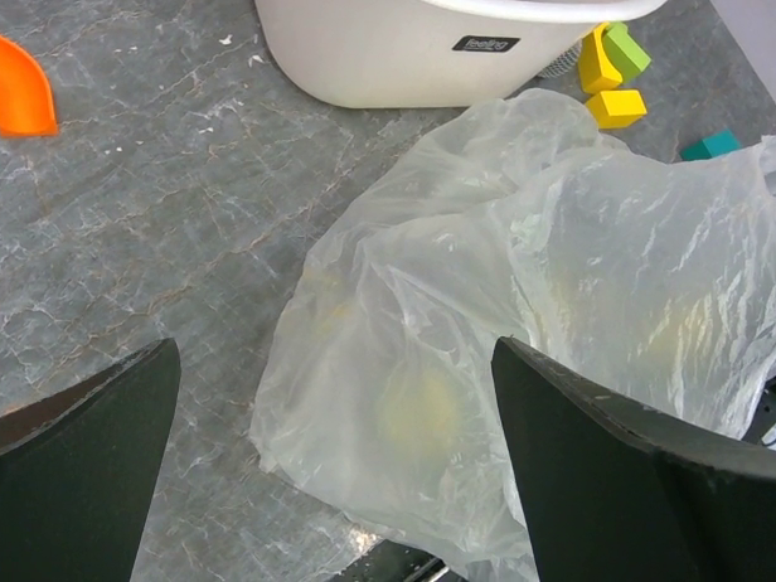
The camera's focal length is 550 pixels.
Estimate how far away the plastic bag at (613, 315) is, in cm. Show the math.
True size ≈ 23.0 cm
Edge pixels: (381, 179), (756, 399)
Apparent size = sqrt((756 - 381)^2 + (399 - 179)^2) = 435 px
Depth = focal length * true size / apparent size = 550 * 23.0 / 435 = 29.1 cm
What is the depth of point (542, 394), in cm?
11.4
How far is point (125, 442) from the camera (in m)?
0.111
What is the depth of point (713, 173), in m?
0.271
